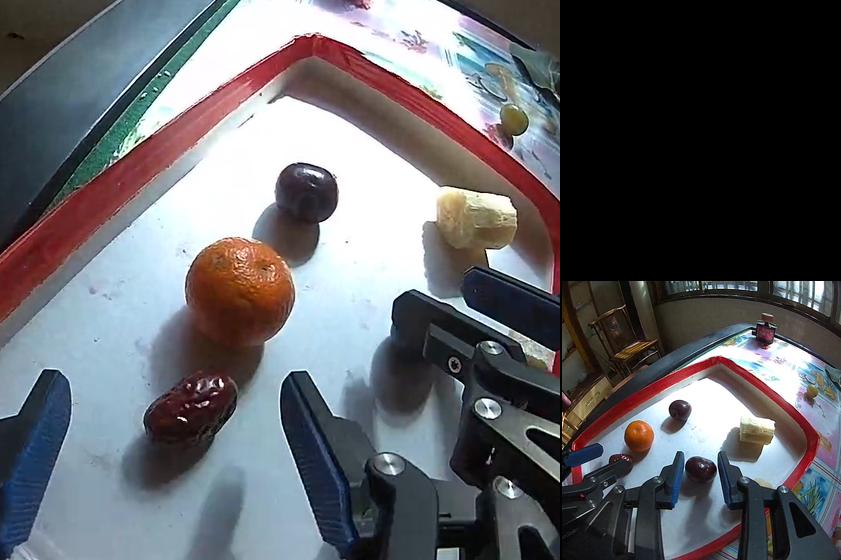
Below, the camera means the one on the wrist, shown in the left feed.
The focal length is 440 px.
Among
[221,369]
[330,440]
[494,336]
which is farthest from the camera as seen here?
[221,369]

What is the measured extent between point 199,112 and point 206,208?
41 millimetres

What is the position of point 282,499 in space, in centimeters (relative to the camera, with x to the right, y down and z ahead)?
(0.4, 7.2, 13.3)

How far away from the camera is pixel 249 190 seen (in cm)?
19.0

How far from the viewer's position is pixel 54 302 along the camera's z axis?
0.141m

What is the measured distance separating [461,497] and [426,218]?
6.26 inches

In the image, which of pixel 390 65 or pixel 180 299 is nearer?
pixel 180 299

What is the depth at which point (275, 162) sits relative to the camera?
202 mm

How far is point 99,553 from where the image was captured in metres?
0.107

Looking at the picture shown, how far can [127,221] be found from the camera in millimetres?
162

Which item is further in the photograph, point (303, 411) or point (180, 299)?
point (180, 299)

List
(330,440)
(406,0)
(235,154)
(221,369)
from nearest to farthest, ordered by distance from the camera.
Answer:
(330,440) < (221,369) < (235,154) < (406,0)

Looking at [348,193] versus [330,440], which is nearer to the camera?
[330,440]

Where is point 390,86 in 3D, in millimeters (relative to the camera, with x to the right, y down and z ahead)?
(69, -109, 233)

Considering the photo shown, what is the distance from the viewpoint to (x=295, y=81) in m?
0.236

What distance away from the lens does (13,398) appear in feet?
0.397

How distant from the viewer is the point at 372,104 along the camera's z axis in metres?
0.241

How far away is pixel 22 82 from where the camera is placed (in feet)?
0.611

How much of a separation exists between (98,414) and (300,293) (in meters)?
0.088

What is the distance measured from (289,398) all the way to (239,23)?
0.266 m

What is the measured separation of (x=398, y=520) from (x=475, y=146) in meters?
0.220

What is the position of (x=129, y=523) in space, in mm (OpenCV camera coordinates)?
(-42, 77, 115)

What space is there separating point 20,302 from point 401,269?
0.511 feet
